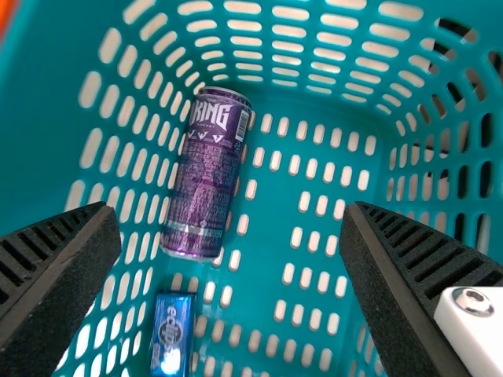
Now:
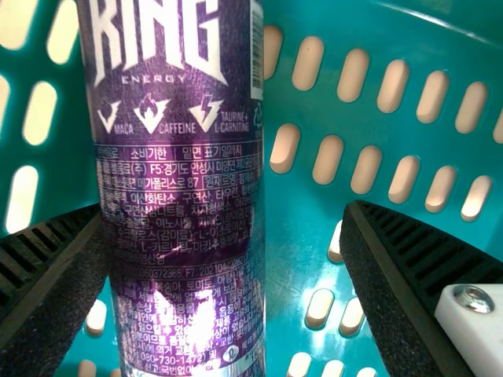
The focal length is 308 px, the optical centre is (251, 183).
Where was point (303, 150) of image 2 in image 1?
[266, 157]
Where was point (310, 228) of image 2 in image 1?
[272, 192]
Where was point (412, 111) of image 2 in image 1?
[310, 139]
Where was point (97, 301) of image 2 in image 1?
hidden
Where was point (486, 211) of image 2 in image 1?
[351, 182]
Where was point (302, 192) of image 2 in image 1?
[267, 175]
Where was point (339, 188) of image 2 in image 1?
[283, 173]
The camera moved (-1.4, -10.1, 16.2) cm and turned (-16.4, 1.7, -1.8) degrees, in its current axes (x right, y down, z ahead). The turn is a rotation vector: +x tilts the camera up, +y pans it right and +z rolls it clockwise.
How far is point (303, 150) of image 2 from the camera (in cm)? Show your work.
Same point in image 1: (266, 157)
Lens distortion: small
Without the rotation = (266, 157) rotated by (16.4, -1.7, 1.8) degrees = (260, 64)
Disparity in y = 64 − 150 = -86 px
Pixels from centre = 64 − 183 = -119 px
Depth = (focal length × move down − pixels from centre × move ahead) / disparity = (308 × (-10.1) − (-119) × 16.2) / (-86) = (-3110.8 − (-1927.8)) / (-86) = -1183 / (-86) = 13.8 cm
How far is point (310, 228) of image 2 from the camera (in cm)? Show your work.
Same point in image 1: (272, 192)
Lens distortion: small
Without the rotation = (272, 192) rotated by (16.4, -1.7, 1.8) degrees = (264, 103)
Disparity in y = 103 − 228 = -125 px
Pixels from centre = 103 − 183 = -80 px
Depth = (focal length × move down − pixels from centre × move ahead) / disparity = (308 × (-10.1) − (-80) × 16.2) / (-125) = (-3110.8 − (-1296)) / (-125) = -1814.8 / (-125) = 14.5 cm
